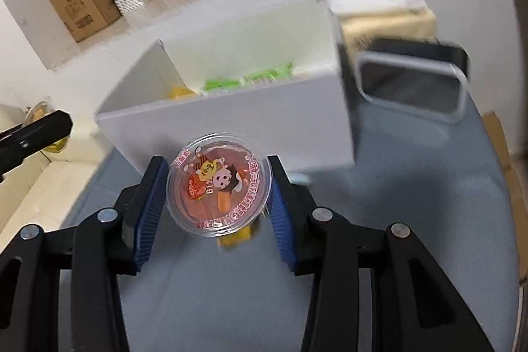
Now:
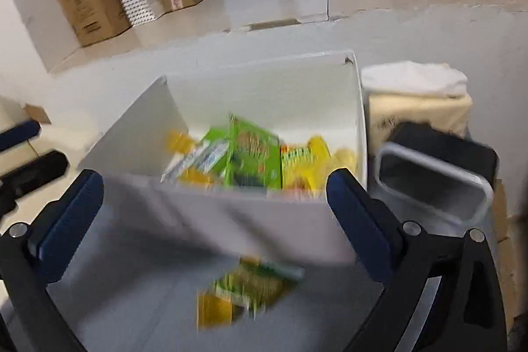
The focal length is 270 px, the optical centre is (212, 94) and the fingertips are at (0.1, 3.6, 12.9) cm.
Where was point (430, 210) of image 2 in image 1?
[418, 113]
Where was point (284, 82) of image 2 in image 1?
[266, 25]
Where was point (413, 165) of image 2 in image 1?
[389, 68]
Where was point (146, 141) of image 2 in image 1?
[150, 95]
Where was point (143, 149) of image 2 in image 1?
[149, 97]
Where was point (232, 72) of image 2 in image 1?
[219, 24]
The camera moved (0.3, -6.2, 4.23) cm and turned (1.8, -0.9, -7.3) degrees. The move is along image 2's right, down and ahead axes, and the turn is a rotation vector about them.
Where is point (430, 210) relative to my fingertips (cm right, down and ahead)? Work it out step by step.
Same point in image 1: (418, 113)
Lens distortion: too large to triangulate
Depth ≈ 18.8 cm
Right of the camera ≈ 22.3 cm
Down from the camera ≈ 11.8 cm
From the fingertips = (right, down, depth) - fingertips = (22.3, 11.8, 18.8) - (0.1, 3.6, 12.9) = (22.2, 8.2, 5.9) cm
Would the fingertips close on that exact spot? no
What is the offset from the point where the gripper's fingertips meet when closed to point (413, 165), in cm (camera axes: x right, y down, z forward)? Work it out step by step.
Same point in image 1: (389, 68)
Lens distortion: too large to triangulate
Depth ≈ 19.4 cm
Right of the camera ≈ 18.8 cm
Down from the camera ≈ 6.6 cm
From the fingertips = (right, down, depth) - fingertips = (18.8, 6.6, 19.4) - (0.1, 3.6, 12.9) = (18.7, 3.0, 6.5) cm
Would the fingertips close on that exact spot? no
